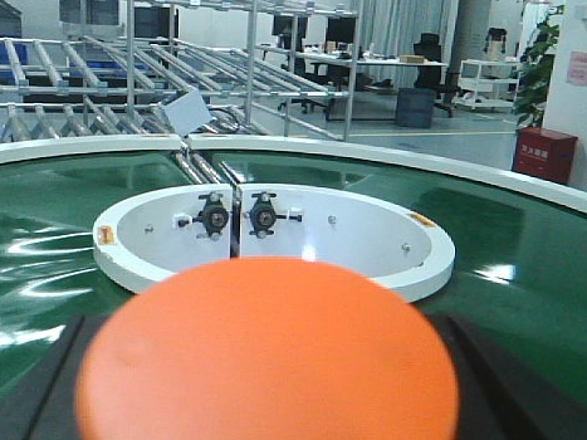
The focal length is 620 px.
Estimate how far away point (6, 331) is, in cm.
78.1
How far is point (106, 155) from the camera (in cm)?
169.2
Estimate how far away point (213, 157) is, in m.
1.741
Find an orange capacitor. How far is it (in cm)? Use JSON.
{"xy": [268, 377], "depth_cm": 8.0}
